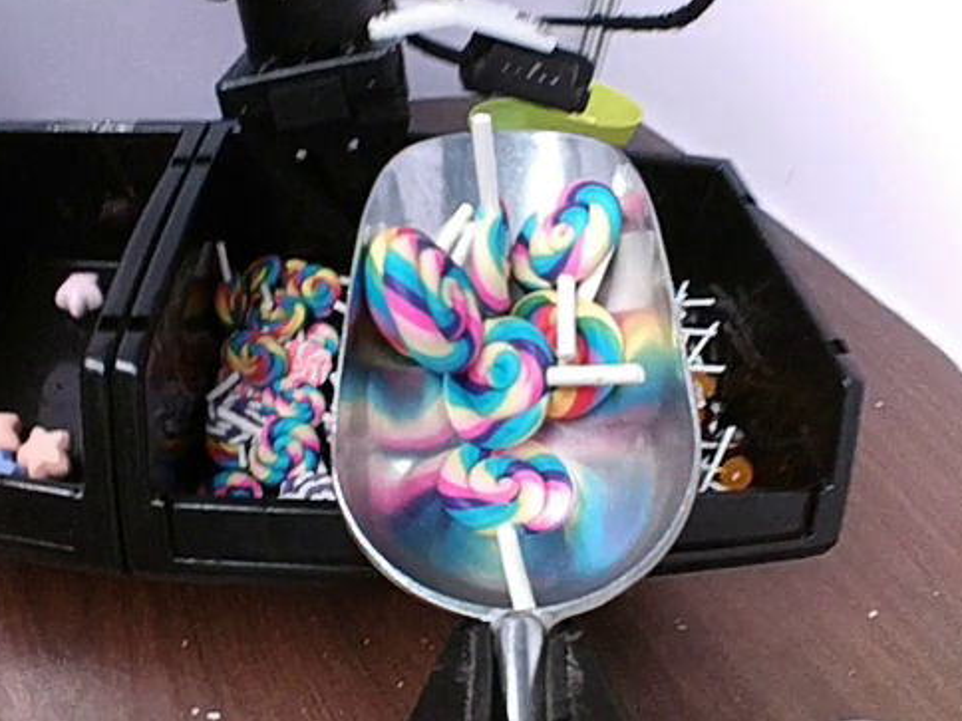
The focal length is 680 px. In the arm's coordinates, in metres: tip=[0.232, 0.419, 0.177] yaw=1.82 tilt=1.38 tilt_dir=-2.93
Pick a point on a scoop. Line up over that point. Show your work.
Scoop: pixel (629, 455)
Where the gripper would land: (520, 648)
Offset right in the picture: about 0.016 m
Offset up in the picture: about 0.029 m
Picture right, in the arm's axes = (cos(yaw), sin(yaw)) = (cos(1.82), sin(1.82)) = (-0.247, 0.969)
Picture up, in the arm's axes = (-sin(yaw), cos(yaw)) = (-0.969, -0.247)
Move = offset right * picture right + offset up * picture up = 0.016 * (-0.247, 0.969) + 0.029 * (-0.969, -0.247) = (-0.032, 0.008) m
Goal = tip + move = (0.232, 0.419) + (-0.032, 0.008) = (0.200, 0.427) m
Length of the move = sqrt((-0.032)^2 + 0.008^2) = 0.033 m
Lined up already (within 0.02 m)? 0.033 >= 0.02, so no
